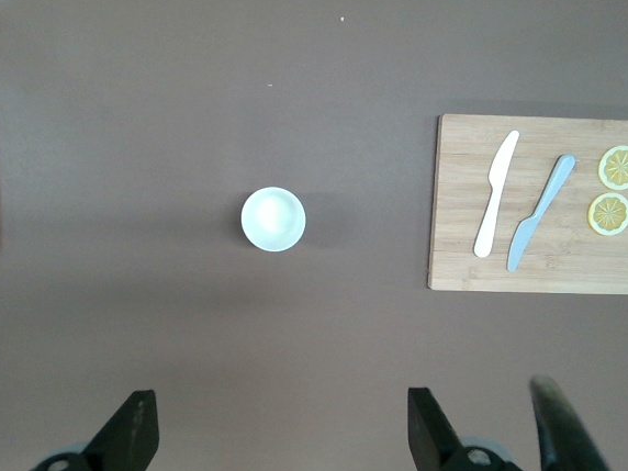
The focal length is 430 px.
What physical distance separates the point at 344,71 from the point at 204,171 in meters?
0.228

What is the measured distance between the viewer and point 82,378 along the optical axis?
0.602 m

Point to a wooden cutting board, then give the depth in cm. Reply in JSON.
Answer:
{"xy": [537, 205], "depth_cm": 57.7}

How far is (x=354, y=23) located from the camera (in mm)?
556

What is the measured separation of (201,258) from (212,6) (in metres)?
0.333

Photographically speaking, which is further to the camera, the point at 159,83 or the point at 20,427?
the point at 20,427

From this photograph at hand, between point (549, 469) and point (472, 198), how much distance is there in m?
0.509

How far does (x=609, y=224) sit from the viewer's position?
0.583 meters

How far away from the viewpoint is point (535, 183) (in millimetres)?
573

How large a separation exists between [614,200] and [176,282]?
613 mm

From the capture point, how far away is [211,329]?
598 mm

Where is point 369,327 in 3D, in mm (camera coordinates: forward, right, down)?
(603, 78, 131)

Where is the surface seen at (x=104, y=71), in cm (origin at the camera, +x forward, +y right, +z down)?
(55.4, -27.5, -21.5)

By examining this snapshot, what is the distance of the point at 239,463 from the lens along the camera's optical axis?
623 millimetres

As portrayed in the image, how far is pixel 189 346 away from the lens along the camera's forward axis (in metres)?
0.600

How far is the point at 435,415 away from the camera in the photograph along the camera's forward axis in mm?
126

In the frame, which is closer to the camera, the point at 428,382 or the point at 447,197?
the point at 447,197
